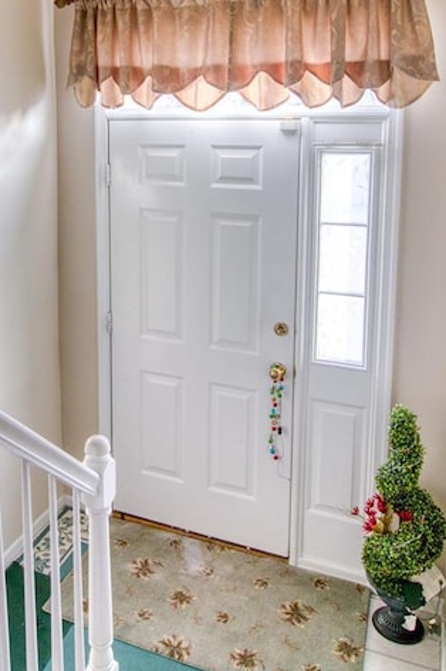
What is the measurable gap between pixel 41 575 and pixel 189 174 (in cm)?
192

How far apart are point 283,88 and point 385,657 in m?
2.27

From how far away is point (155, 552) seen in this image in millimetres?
3342

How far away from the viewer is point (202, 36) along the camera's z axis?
8.55 feet

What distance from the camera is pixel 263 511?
3313 mm

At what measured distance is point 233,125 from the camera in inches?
110

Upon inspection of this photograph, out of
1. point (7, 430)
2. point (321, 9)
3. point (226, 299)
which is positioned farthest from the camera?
point (226, 299)

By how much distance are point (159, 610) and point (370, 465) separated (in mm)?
1085

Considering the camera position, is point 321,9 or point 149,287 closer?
point 321,9

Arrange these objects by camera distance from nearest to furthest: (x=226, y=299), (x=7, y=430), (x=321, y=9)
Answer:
(x=7, y=430) → (x=321, y=9) → (x=226, y=299)

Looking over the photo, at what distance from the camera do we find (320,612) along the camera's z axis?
308cm

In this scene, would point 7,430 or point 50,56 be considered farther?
point 50,56

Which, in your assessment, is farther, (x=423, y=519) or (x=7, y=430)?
(x=423, y=519)

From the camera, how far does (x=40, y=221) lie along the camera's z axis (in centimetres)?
301

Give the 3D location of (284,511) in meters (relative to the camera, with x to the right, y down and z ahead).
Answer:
(0.26, 0.77, 3.27)

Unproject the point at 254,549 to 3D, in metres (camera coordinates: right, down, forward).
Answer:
(0.13, 0.98, 3.38)

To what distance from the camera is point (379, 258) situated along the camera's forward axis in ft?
9.12

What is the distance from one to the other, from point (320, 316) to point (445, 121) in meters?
0.96

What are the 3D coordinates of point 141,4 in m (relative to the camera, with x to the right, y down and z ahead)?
(-0.35, -1.46, 2.63)

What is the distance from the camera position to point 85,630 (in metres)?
2.89

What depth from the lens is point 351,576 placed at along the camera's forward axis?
3.25m

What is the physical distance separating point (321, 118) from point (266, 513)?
1.85 meters

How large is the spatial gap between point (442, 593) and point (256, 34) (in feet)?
7.99
